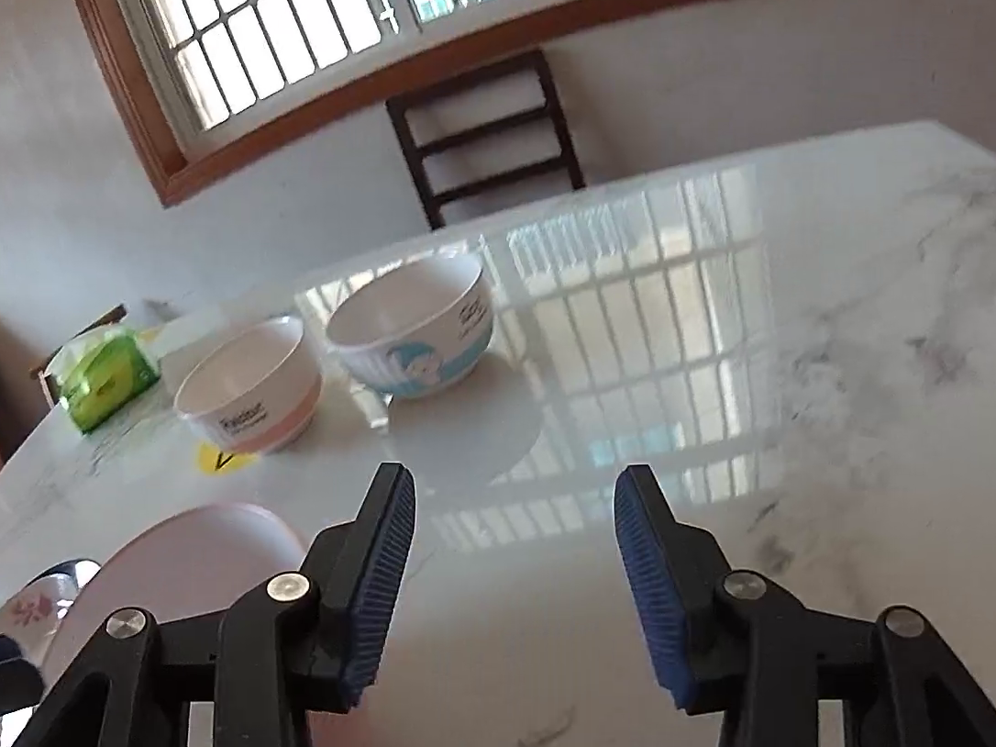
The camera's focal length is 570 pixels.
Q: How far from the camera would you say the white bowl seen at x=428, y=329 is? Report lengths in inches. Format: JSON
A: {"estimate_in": 12.4}
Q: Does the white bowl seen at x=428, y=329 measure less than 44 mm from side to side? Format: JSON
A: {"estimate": false}
